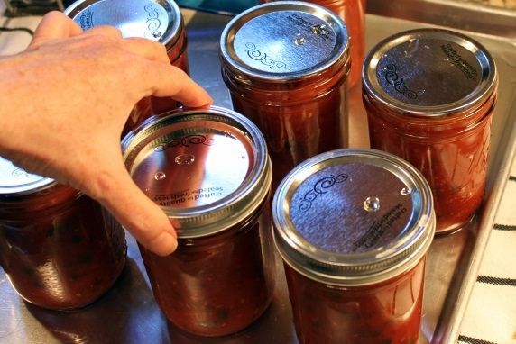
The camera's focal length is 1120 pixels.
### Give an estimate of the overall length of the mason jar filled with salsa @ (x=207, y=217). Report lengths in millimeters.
~131 millimeters

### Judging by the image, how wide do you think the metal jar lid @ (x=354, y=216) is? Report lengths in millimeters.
~86 millimeters

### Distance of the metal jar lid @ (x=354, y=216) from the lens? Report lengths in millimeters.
~606 millimeters

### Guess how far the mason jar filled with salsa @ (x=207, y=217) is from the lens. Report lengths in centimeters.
~61.1 centimeters

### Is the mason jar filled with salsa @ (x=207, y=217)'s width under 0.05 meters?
no

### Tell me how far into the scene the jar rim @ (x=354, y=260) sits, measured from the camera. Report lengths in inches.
~22.9 inches

